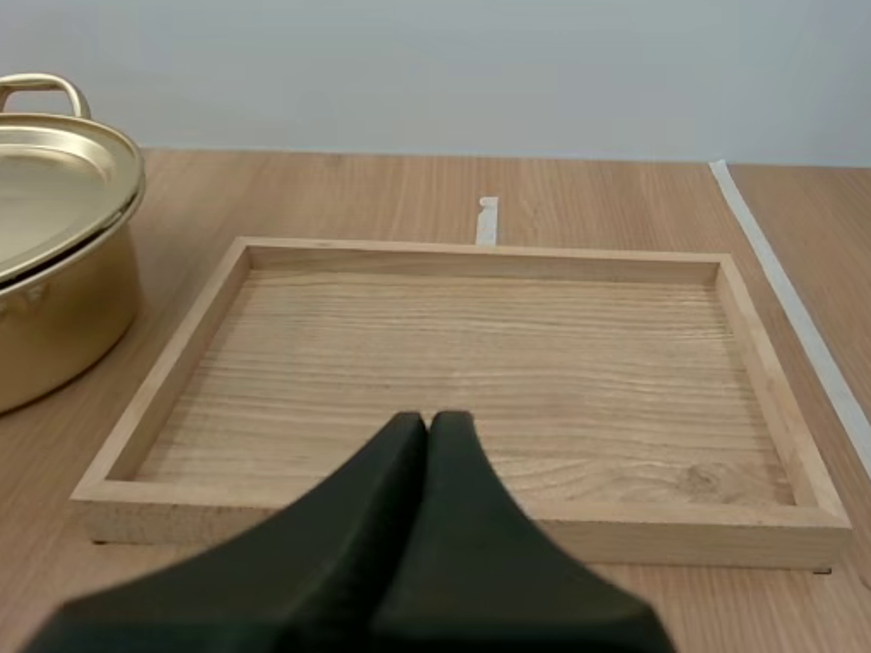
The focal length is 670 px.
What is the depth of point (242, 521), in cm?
22.4
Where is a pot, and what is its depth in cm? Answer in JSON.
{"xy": [50, 185], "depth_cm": 29.2}
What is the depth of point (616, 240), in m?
0.40
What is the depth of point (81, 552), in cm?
22.9
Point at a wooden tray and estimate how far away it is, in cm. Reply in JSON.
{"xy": [618, 376], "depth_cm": 29.5}
